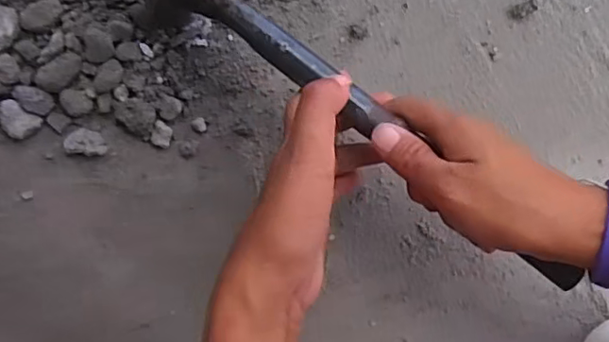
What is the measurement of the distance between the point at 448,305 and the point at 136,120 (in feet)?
0.84

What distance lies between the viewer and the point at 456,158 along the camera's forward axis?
28.7 centimetres

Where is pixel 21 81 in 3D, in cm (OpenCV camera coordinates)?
(-17.7, -5.7, 39.2)

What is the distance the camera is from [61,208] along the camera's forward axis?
1.349ft

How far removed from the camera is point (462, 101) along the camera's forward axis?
39.7 centimetres

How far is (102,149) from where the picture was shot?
0.40 m

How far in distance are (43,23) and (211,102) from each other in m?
0.11

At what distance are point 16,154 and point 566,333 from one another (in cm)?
41.1

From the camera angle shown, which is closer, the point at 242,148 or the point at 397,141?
the point at 397,141

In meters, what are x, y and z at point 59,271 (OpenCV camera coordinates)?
(-0.164, 0.069, 0.414)

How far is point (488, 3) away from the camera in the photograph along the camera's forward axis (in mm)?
389

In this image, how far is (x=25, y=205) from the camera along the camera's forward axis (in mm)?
414

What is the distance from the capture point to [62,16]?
0.39 metres

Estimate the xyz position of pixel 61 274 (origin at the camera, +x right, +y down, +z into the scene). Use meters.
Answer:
(-0.162, 0.071, 0.414)

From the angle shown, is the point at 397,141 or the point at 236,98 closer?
the point at 397,141

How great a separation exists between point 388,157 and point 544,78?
0.16m

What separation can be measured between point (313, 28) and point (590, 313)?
29.6cm

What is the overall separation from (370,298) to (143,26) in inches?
9.61

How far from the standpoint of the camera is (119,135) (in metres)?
0.41

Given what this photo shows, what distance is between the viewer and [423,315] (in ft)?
1.36
